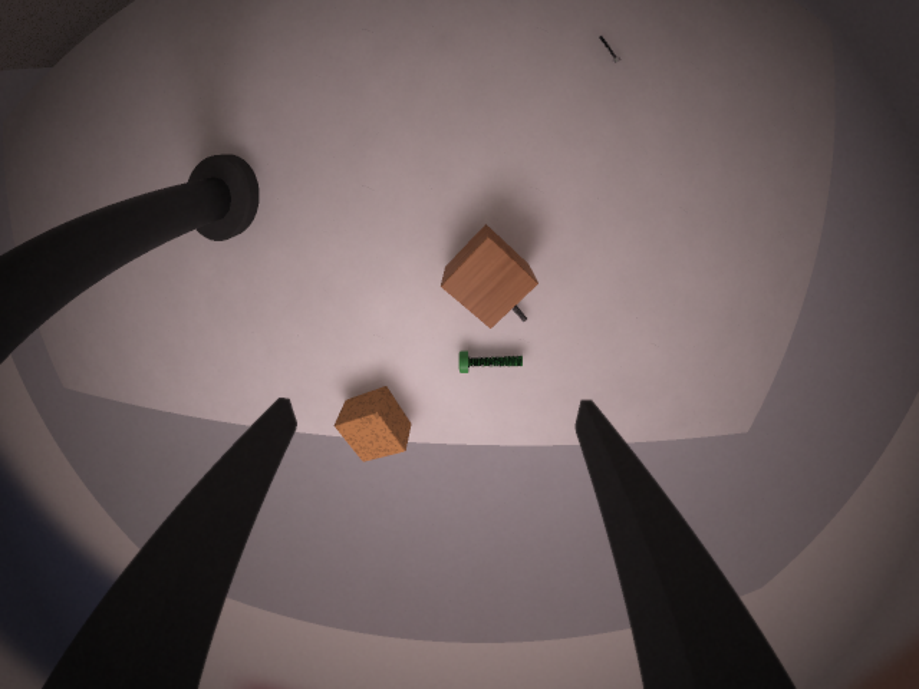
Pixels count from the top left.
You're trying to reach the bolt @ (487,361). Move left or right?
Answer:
right
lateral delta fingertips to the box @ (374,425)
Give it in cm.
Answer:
left by 8.3 centimetres
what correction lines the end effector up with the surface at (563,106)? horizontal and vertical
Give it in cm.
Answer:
right by 9.7 centimetres, then up by 13.0 centimetres
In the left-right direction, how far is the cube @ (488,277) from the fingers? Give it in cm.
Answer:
right by 3.0 centimetres
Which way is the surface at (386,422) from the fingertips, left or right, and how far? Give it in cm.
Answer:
left by 6.9 centimetres
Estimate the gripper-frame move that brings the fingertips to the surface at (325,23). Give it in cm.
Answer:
left by 11.4 centimetres, then up by 22.3 centimetres, then forward by 24.2 centimetres
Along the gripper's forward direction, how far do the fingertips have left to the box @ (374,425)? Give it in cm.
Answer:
approximately 19.7 centimetres
